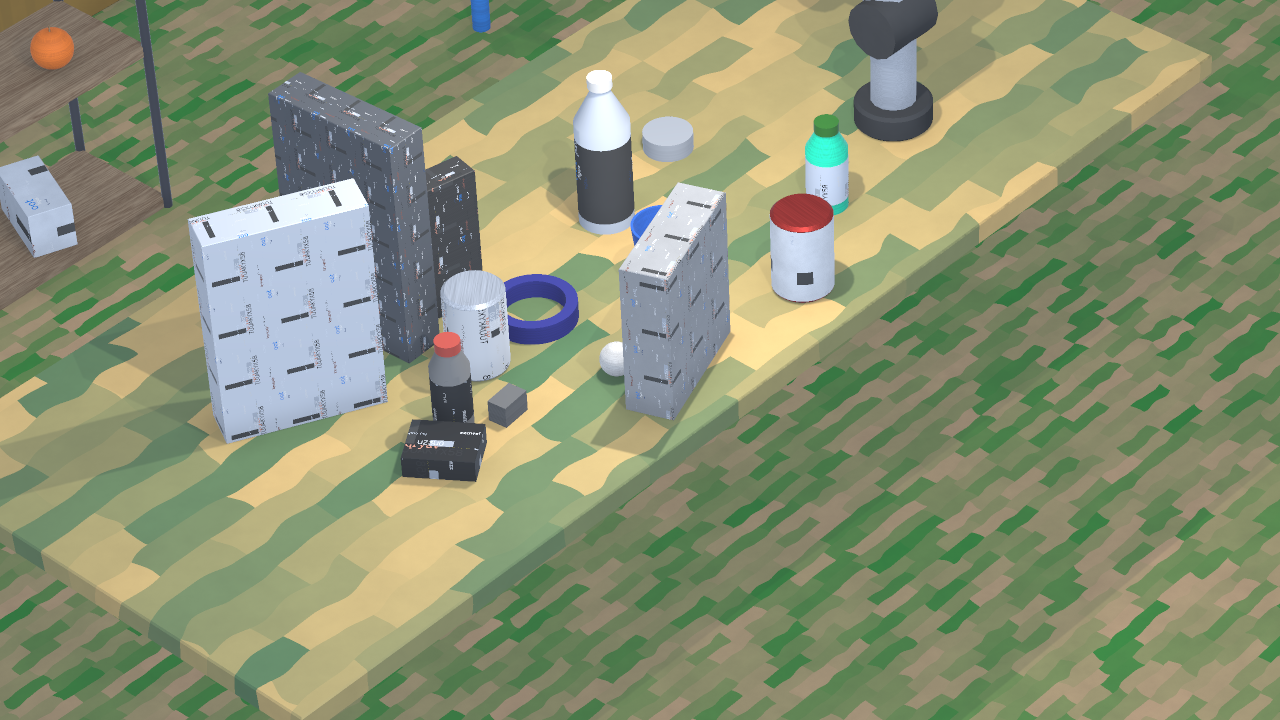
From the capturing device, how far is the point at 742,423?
5.81 metres

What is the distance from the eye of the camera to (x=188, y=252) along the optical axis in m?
6.17

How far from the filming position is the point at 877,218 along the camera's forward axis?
5.09 metres

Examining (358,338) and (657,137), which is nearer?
(358,338)

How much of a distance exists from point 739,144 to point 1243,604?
3.001ft

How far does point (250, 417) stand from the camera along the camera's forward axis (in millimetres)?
4794

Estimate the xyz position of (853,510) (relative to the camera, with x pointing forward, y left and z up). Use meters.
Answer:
(5.662, -0.284, -0.200)

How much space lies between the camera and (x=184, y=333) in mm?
4968

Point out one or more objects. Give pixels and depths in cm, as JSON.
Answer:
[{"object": "bottle", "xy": [827, 163], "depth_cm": 505.0}]

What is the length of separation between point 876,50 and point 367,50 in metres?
1.59

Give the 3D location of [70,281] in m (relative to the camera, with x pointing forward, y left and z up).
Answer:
(6.126, 0.820, 0.113)

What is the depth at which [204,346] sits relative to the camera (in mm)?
4782

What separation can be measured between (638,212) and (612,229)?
0.423ft

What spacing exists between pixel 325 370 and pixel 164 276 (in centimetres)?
138.0

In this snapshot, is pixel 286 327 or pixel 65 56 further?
pixel 65 56

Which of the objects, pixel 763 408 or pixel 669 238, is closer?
pixel 669 238

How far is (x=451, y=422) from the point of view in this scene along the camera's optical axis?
4.77 meters

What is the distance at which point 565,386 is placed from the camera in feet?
15.95
